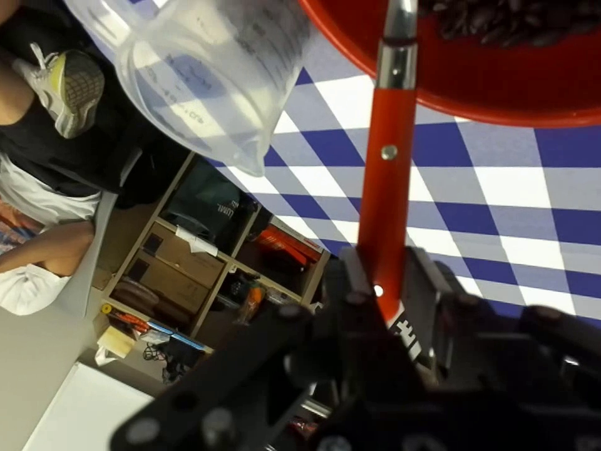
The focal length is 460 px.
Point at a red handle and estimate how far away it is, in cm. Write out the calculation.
Location: (385, 196)
Opposite edges: (362, 202), (407, 205)
Size in pixels = √((407 − 362)² + (205 − 202)²) = 45 px
Physical size ≈ 1.5 cm
Depth = focal length × physical size / size in pixels = 460 × 1.5 / 45 = 15.3 cm
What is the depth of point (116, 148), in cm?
129.9
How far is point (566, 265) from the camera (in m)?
0.37
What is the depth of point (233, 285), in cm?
201.2
